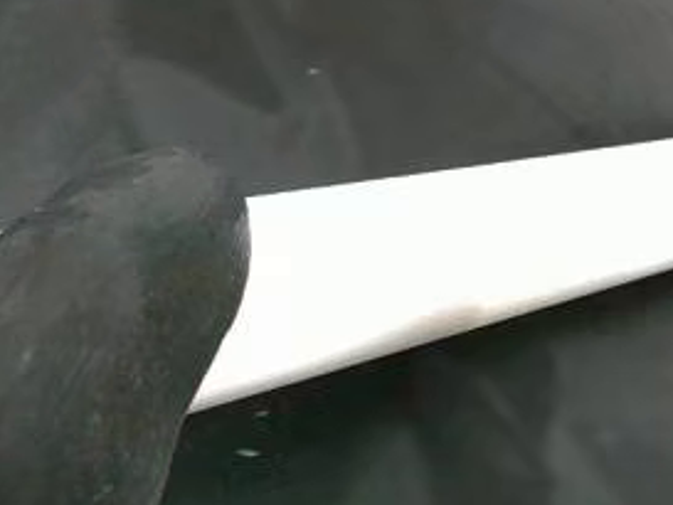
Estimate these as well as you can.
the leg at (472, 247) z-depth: 6.7 inches
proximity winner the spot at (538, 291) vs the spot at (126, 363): The spot at (126, 363)
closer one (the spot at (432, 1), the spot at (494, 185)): The spot at (494, 185)
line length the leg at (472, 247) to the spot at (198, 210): 3.6 inches
